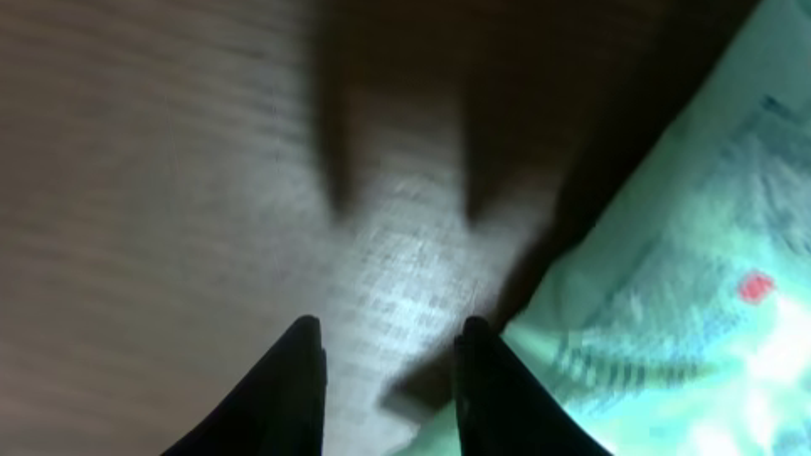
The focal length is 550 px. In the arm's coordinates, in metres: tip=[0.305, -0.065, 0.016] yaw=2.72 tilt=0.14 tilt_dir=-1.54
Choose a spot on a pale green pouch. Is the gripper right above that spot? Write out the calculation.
Pale green pouch: pixel (714, 332)
Where the gripper would land: (386, 271)
Error right in the picture ~ 0.061 m
Error up in the picture ~ 0.002 m
Picture right, in the arm's axes = (cos(yaw), sin(yaw)) = (cos(2.72), sin(2.72)) = (-0.912, 0.409)
Picture up, in the arm's axes = (-sin(yaw), cos(yaw)) = (-0.409, -0.912)
Move = error right * picture right + error up * picture up = 0.061 * (-0.912, 0.409) + 0.002 * (-0.409, -0.912) = (-0.056, 0.023) m
Goal = tip + move = (0.305, -0.065) + (-0.056, 0.023) = (0.249, -0.042) m
Length of the move = sqrt((-0.056)**2 + 0.023**2) = 0.061 m
Lined up (within 0.02 m)? 0.061 >= 0.02, so no
